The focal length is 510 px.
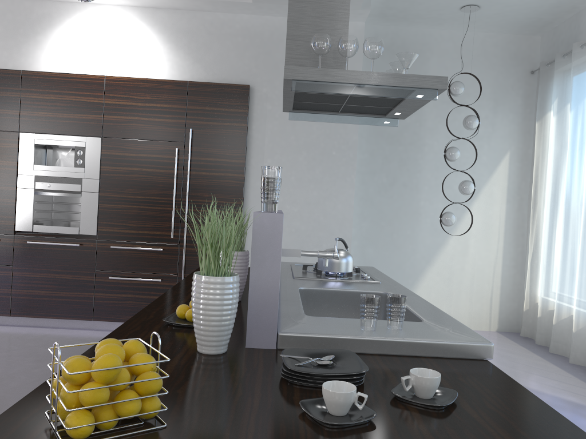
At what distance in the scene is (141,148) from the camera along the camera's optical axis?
4945mm

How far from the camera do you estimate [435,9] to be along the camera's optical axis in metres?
5.35

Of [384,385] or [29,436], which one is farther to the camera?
[384,385]

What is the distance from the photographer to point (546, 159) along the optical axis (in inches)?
219

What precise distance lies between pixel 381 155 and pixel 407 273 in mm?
1424

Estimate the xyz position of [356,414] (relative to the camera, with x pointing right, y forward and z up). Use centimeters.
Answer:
(14, 114, -44)

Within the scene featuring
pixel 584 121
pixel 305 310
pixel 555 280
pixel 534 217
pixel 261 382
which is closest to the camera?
pixel 261 382

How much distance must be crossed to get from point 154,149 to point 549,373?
4.17m

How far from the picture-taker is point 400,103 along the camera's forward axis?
3245 millimetres

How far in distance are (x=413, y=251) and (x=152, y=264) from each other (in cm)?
297

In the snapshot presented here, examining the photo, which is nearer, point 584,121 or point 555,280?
point 584,121

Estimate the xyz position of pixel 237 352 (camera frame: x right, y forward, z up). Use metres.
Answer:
(-0.18, 1.60, -0.42)

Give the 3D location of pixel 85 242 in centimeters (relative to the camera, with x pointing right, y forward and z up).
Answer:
(-202, 495, -22)

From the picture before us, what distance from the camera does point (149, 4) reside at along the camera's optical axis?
4.90 m

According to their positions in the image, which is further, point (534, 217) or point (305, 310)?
point (534, 217)

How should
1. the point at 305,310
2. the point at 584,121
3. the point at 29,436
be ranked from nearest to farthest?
the point at 29,436 → the point at 305,310 → the point at 584,121

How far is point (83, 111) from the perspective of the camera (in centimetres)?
492

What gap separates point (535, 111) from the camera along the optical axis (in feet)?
19.3

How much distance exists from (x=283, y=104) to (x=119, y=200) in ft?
7.44

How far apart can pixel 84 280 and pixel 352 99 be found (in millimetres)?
3256

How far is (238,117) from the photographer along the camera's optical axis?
16.3 feet

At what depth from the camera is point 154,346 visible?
162 centimetres

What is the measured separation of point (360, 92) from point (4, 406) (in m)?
2.85
